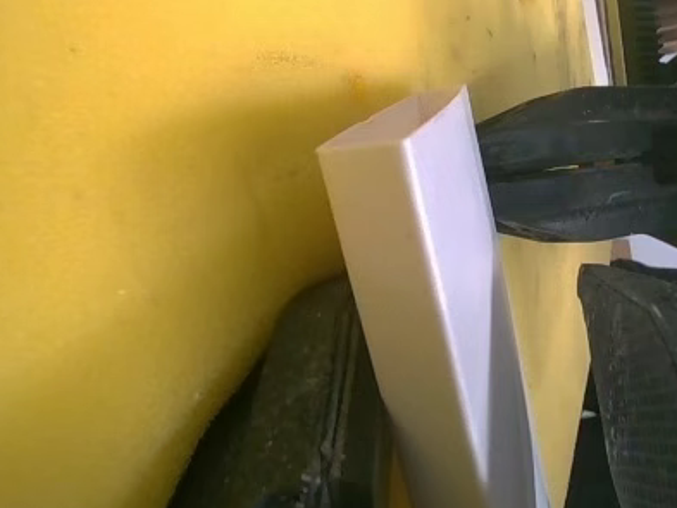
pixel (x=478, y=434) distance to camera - 68 mm.
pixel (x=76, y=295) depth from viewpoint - 57 mm.
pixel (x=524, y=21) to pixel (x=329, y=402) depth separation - 134 mm.
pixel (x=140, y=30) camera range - 63 mm.
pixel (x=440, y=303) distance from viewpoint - 64 mm.
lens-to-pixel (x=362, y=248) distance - 65 mm.
